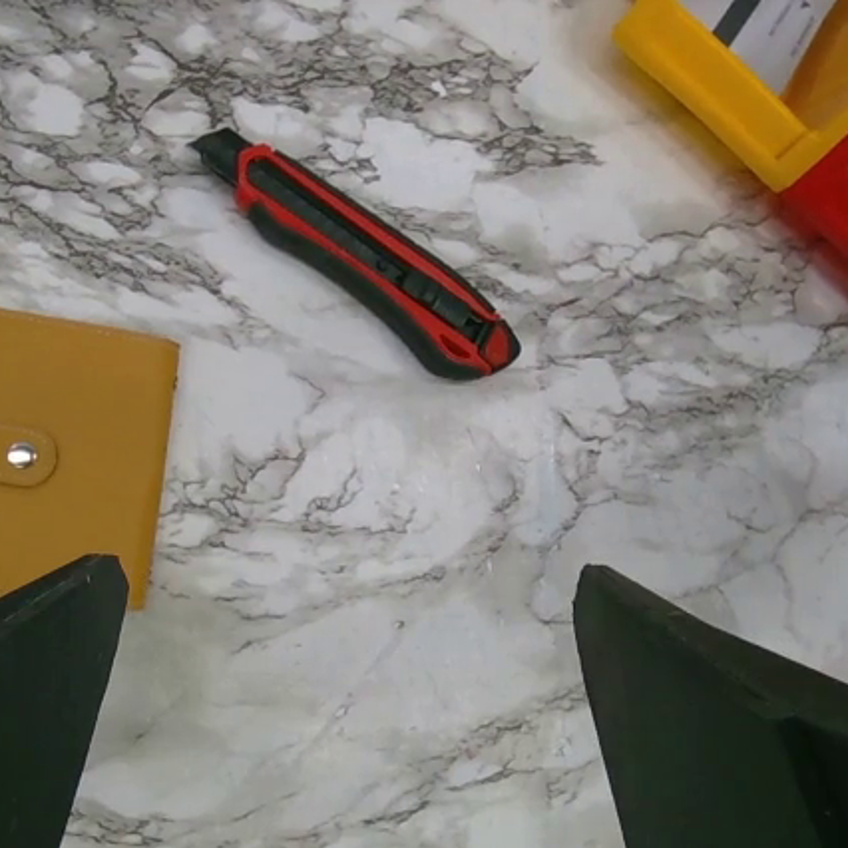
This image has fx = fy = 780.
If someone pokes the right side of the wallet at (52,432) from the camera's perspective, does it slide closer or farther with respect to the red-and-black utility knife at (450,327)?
Farther.
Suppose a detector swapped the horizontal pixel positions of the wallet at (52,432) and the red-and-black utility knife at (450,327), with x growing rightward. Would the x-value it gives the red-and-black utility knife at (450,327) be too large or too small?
Too small.
